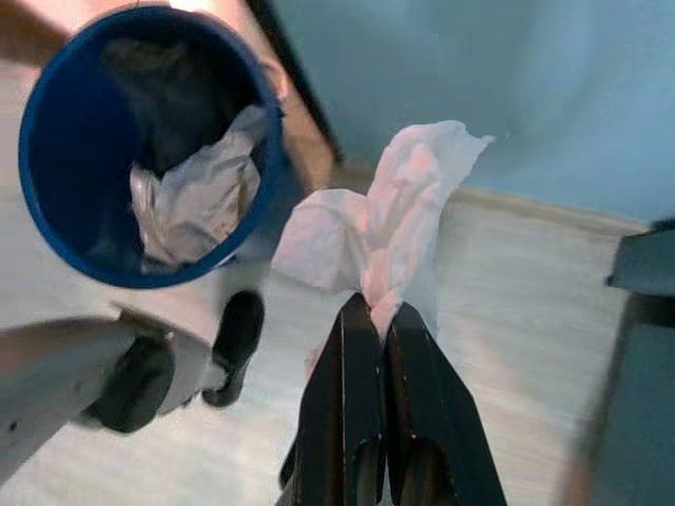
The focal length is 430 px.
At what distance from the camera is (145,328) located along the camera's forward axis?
1.153ft

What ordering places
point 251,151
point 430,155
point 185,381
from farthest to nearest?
point 251,151
point 185,381
point 430,155

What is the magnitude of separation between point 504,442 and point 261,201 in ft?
1.562

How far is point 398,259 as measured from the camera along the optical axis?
0.097 metres

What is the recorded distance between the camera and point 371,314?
0.290 feet

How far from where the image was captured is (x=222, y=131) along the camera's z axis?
1.752 ft

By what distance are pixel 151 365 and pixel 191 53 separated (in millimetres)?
339

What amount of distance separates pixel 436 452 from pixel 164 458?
2.322 feet

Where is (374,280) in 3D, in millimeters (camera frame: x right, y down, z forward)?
(9, 8, 97)

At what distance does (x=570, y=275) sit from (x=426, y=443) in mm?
625

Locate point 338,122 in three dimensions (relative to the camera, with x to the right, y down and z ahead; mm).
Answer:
(2, -148, 507)

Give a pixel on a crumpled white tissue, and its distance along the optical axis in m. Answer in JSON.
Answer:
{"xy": [390, 211], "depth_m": 0.104}

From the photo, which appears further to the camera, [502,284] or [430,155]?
[502,284]

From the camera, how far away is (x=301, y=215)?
0.119 meters

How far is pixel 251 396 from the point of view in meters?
0.644

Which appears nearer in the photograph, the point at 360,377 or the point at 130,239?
the point at 360,377

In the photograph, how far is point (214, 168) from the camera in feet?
1.683

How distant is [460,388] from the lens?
74 mm
